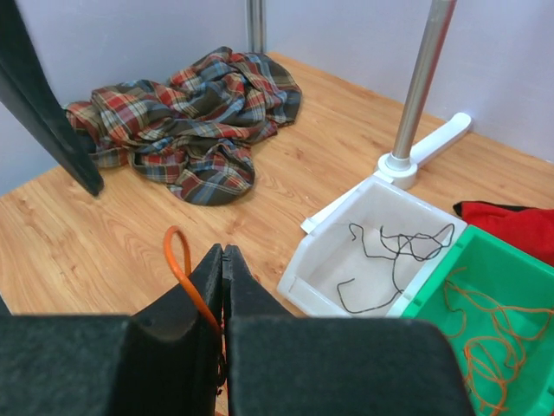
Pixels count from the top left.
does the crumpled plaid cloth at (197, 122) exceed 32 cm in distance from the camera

Yes

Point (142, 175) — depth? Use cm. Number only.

58.7

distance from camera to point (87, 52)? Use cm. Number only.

58.9

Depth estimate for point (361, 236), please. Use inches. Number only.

19.9

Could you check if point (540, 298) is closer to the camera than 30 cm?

No

